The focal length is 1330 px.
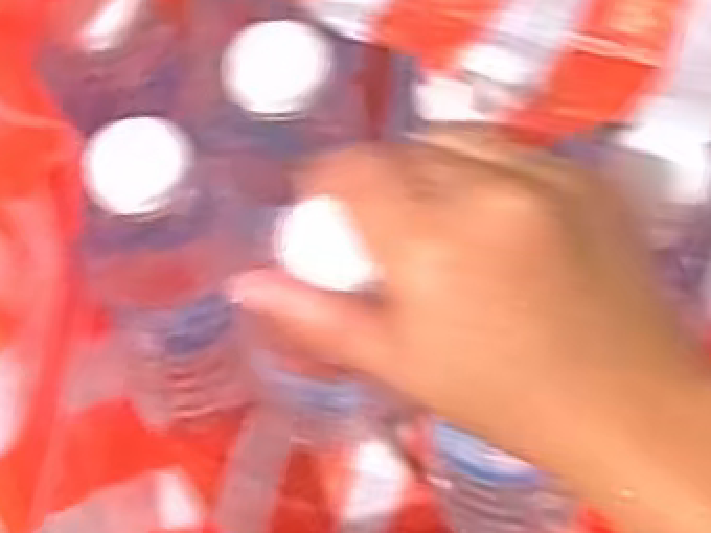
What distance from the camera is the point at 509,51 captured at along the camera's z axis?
0.440 metres

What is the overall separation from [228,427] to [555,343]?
0.886ft

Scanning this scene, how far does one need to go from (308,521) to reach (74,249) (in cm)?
19.7

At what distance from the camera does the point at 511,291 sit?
354mm

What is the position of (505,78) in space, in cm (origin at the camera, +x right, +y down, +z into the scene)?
(4.7, -6.0, 43.2)

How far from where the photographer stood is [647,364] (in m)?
0.362

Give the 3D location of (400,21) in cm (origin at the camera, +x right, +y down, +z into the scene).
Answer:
(1.5, -8.3, 45.3)

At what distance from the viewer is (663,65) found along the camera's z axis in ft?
1.464

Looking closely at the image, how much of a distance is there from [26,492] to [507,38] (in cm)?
22.0

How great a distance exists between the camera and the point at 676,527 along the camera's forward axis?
358 mm

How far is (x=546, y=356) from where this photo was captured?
35.7 cm

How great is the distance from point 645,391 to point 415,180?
0.083 m

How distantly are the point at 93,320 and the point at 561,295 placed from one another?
0.185 meters

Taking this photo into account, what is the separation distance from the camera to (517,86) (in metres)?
0.430

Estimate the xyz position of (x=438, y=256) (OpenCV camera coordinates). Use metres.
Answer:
(0.021, -0.003, 0.353)

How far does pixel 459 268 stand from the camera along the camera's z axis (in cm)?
35.2

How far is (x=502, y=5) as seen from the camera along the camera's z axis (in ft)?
1.482
